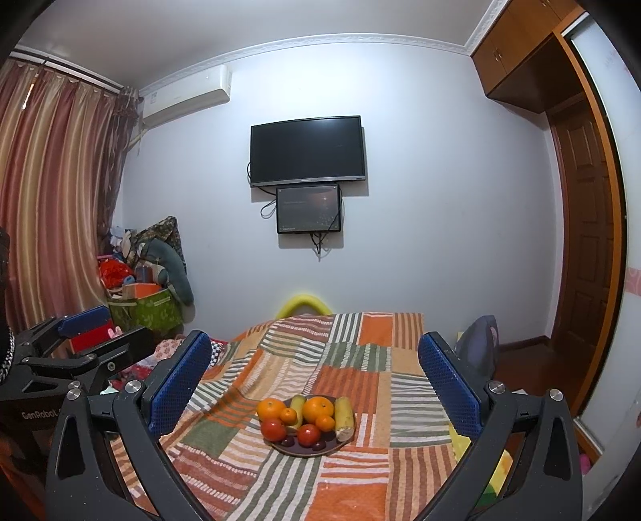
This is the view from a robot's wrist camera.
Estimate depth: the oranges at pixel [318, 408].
0.44 metres

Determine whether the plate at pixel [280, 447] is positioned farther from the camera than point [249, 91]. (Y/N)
N

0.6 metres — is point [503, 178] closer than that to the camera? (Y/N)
N

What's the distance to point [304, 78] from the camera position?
1.39 metres

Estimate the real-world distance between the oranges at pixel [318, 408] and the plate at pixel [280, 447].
0.11 metres

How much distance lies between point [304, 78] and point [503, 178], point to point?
1.59 metres

